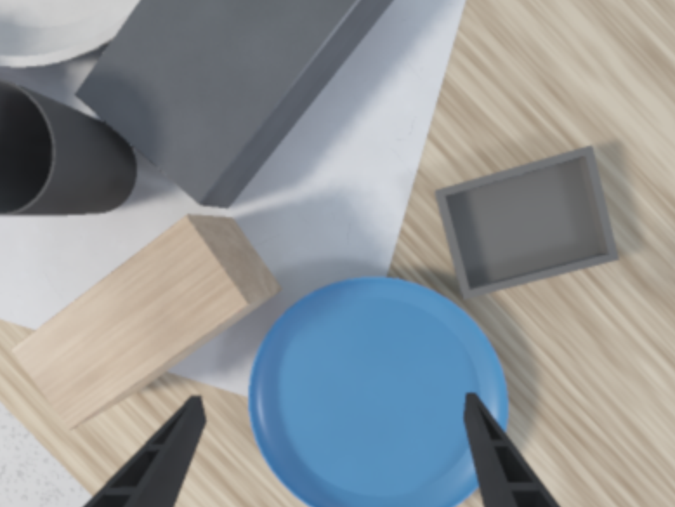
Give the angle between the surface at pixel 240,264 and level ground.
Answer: ~90 deg.
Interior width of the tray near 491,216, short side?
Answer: ~48 mm.
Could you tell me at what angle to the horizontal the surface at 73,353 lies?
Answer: ~0 deg.
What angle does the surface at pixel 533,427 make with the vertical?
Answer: ~90 deg.
